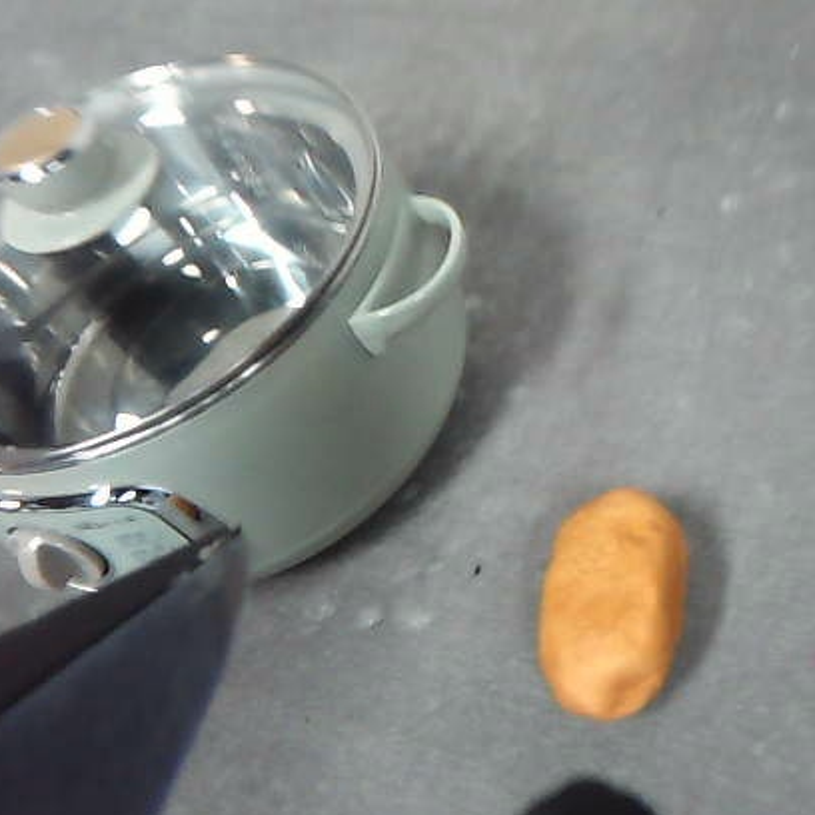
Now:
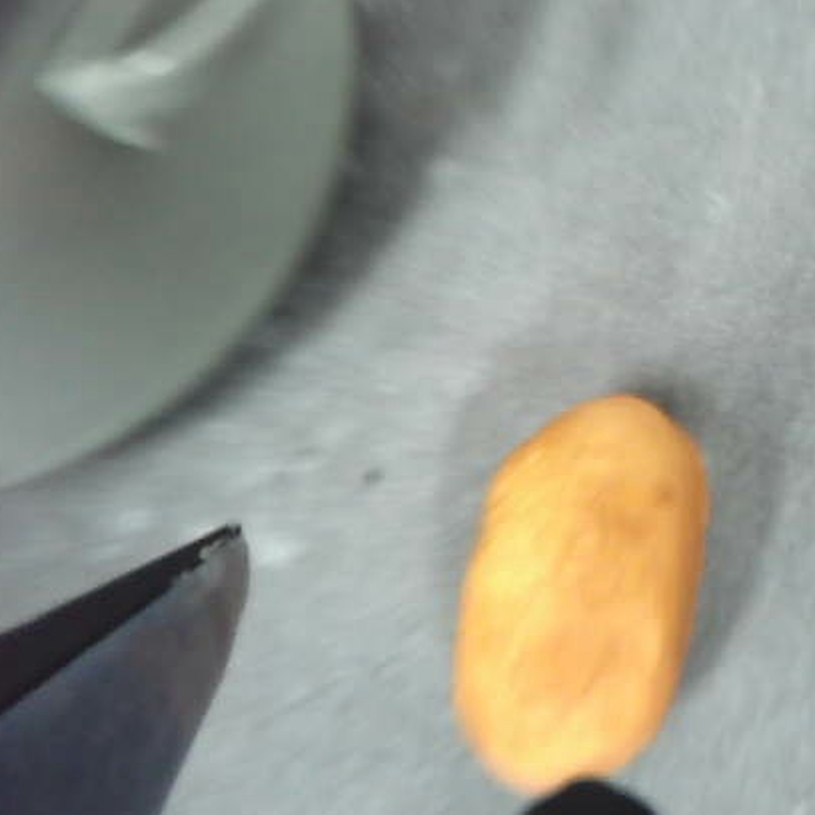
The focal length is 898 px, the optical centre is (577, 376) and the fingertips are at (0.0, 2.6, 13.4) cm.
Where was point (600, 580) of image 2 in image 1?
[619, 565]
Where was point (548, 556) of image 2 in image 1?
[589, 557]
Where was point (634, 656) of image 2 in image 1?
[642, 606]
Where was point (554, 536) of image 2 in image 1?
[592, 547]
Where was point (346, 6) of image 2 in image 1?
[465, 304]
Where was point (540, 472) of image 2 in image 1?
[582, 520]
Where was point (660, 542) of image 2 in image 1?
[654, 547]
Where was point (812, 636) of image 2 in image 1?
[759, 638]
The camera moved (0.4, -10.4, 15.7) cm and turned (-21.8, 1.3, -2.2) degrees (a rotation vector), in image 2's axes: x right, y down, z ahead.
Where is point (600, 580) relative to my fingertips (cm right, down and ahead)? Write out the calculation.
Match in image 1: (619, 565)
Lens distortion: small
With the camera's turn undone = (619, 565) rotated by (21.8, -1.3, 2.2) degrees = (598, 220)
Shift in y = 220 - 580 = -360 px
Pixels from centre = 220 - 376 = -156 px
Depth = (focal length * move down - pixels from centre * move ahead) / shift = (898 * (-10.4) - (-156) * 15.7) / (-360) = (-9339.2 - (-2449.2)) / (-360) = -6890 / (-360) = 19.1 cm
Right of the camera = (x - centre x) * depth / focal length = (600 - 577) * 19.1 / 898 = 0.5 cm
Down from the camera = (y - centre y) * depth / focal length = (580 - 376) * 19.1 / 898 = 4.3 cm
Offset = (right, down, depth) - fingertips = (0.5, 4.3, 19.1) - (0.0, 2.6, 13.4) = (0.5, 1.7, 5.7) cm
If I closed now, would that point be between the fingertips? no
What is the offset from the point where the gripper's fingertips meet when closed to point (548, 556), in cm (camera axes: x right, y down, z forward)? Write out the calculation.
Match in image 1: (589, 557)
Lens distortion: small
With the camera's turn undone = (589, 557) rotated by (21.8, -1.3, 2.2) degrees = (568, 211)
Shift in y = 211 - 556 = -345 px
Pixels from centre = 211 - 376 = -165 px
Depth = (focal length * move down - pixels from centre * move ahead) / shift = (898 * (-10.4) - (-165) * 15.7) / (-345) = (-9339.2 - (-2590.5)) / (-345) = -6748.7 / (-345) = 19.6 cm
Right of the camera = (x - centre x) * depth / focal length = (548 - 577) * 19.6 / 898 = -0.6 cm
Down from the camera = (y - centre y) * depth / focal length = (556 - 376) * 19.6 / 898 = 3.9 cm
Offset = (right, down, depth) - fingertips = (-0.6, 3.9, 19.6) - (0.0, 2.6, 13.4) = (-0.6, 1.3, 6.2) cm
If I closed now, would that point be between the fingertips? no
